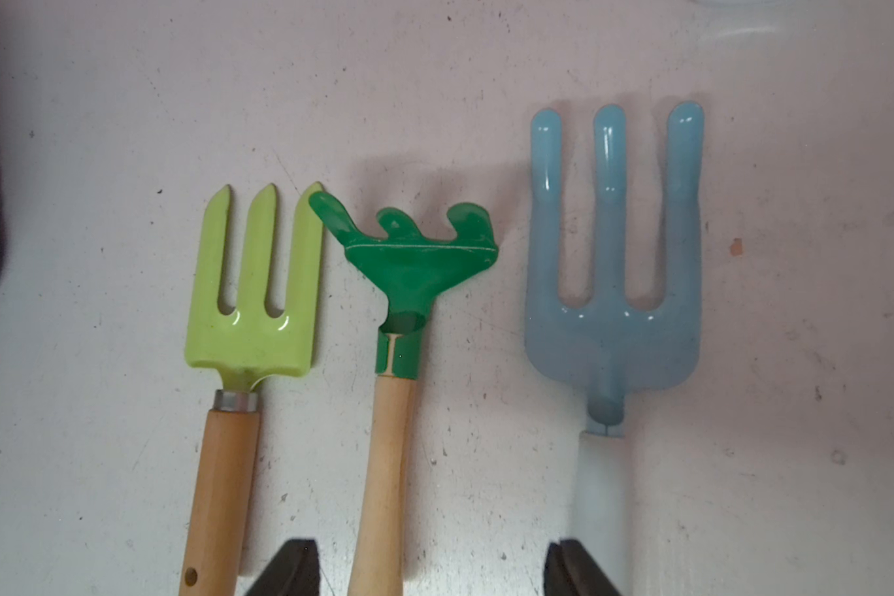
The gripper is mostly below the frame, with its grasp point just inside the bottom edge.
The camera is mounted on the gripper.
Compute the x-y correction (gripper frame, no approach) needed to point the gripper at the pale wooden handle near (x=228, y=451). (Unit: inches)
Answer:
left: 3.8 in, down: 1.9 in
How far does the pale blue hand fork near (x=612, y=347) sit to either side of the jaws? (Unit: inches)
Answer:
right: 2.5 in
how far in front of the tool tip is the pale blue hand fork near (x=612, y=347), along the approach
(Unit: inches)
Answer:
3.3 in
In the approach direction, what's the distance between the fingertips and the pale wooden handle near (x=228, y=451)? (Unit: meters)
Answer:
0.086 m
